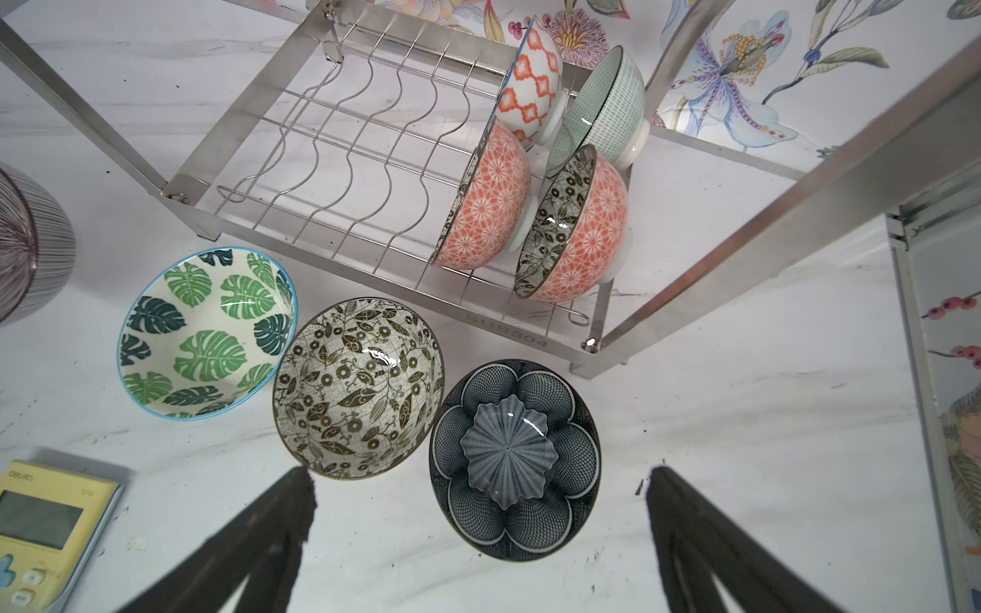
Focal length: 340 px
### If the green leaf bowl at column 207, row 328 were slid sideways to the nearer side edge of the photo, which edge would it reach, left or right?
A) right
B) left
B

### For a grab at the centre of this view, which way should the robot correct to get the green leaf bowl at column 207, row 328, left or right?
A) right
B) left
B

